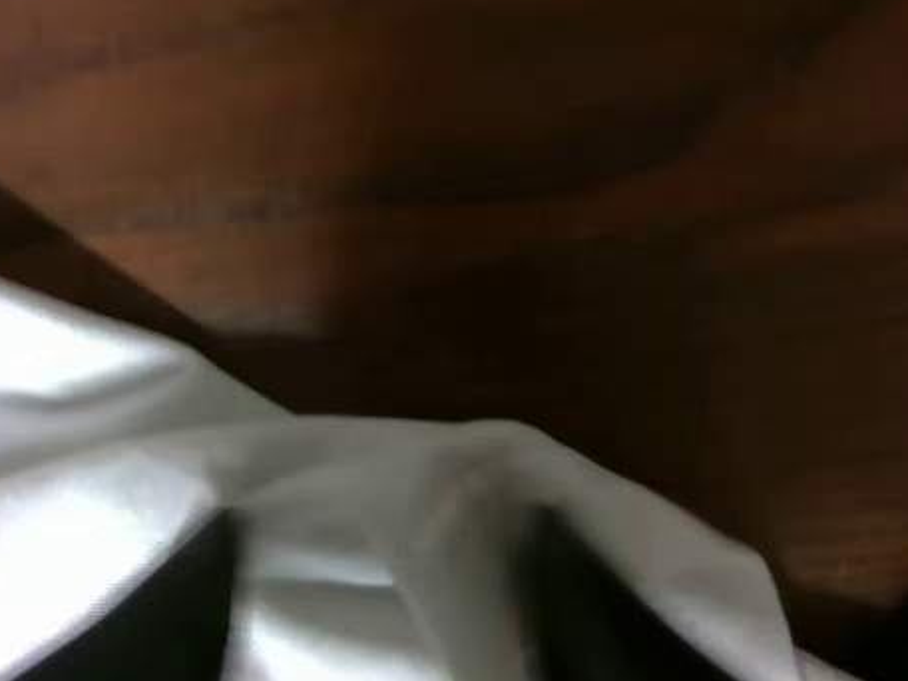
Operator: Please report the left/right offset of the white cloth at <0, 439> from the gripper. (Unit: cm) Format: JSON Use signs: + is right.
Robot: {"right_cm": -6.7}
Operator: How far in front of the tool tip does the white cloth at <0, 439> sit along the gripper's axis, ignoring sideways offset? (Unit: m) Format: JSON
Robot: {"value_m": 0.021}
